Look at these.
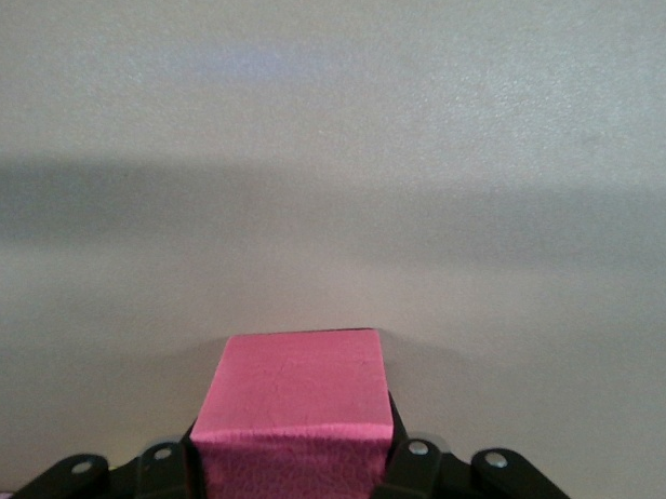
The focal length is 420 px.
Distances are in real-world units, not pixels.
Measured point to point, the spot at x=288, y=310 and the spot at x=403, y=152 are seven centimetres apart.
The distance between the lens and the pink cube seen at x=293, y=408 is twelve centimetres.
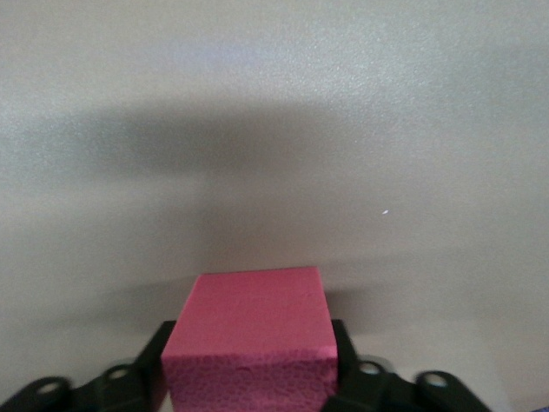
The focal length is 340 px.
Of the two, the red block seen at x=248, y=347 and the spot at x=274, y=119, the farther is the spot at x=274, y=119.
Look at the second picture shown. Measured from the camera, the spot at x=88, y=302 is seventeen centimetres away.
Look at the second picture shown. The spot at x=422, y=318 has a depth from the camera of seventeen centimetres.
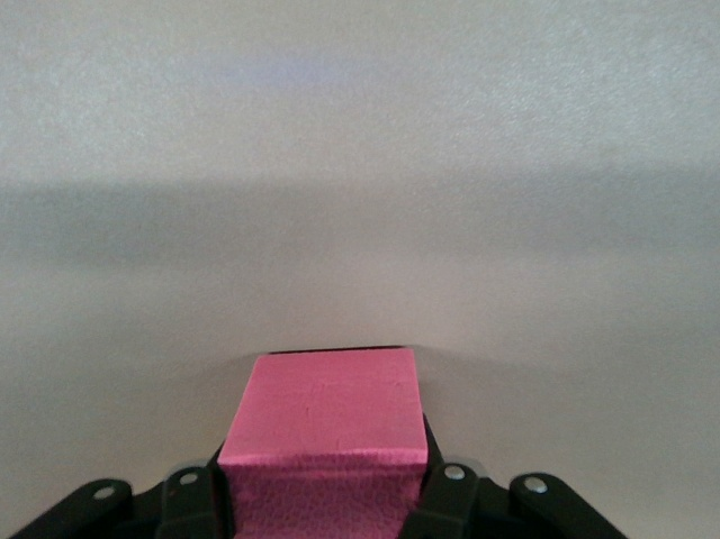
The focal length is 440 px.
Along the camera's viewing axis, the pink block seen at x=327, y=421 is twelve centimetres out.
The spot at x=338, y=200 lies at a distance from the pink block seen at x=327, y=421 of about eight centimetres.
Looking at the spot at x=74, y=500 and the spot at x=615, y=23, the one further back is the spot at x=615, y=23.
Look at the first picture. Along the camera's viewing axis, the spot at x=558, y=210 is sixteen centimetres out.
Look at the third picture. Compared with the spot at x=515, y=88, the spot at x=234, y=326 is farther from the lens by two centimetres.
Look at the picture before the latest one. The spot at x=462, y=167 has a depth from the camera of fifteen centimetres.
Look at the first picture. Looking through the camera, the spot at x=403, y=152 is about fifteen centimetres away.
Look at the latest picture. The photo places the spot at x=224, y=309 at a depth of seventeen centimetres.
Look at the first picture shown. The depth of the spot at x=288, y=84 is fifteen centimetres.
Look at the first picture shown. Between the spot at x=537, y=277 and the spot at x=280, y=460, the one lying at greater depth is the spot at x=537, y=277.
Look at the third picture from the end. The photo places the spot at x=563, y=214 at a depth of sixteen centimetres.
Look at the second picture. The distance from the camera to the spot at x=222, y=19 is thirteen centimetres.
